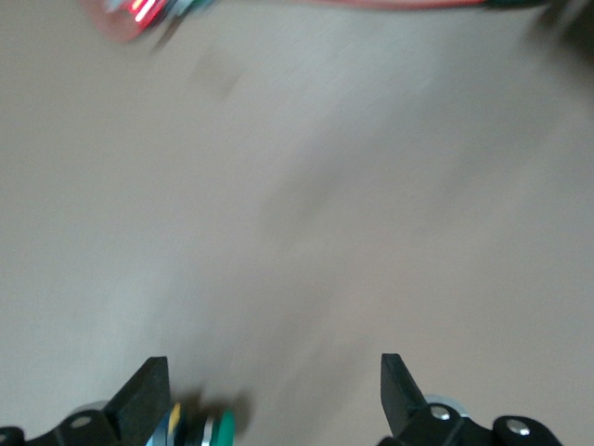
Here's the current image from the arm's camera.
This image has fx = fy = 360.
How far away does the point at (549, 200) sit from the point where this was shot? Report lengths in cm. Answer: Somewhere near 27.8 cm.
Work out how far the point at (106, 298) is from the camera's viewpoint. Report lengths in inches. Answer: The point at (106, 298) sits about 10.5 in away.
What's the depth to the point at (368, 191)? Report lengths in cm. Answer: 26.9 cm from the camera.
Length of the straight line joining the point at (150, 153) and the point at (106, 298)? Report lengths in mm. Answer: It's about 113 mm.
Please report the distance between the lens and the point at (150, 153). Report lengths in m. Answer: The depth is 0.257 m.
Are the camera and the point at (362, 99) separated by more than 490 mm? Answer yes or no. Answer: No.
